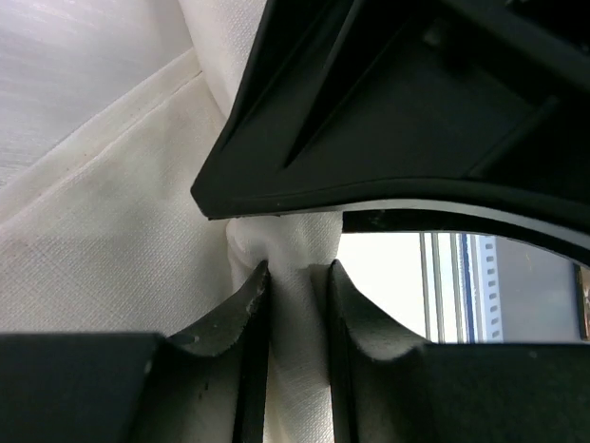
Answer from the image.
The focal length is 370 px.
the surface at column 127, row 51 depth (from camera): 12.6 cm
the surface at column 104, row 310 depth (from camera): 11.4 cm
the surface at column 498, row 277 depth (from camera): 33.9 cm
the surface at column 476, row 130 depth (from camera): 6.4 cm
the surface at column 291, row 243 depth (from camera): 13.1 cm
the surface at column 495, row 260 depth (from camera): 33.7 cm
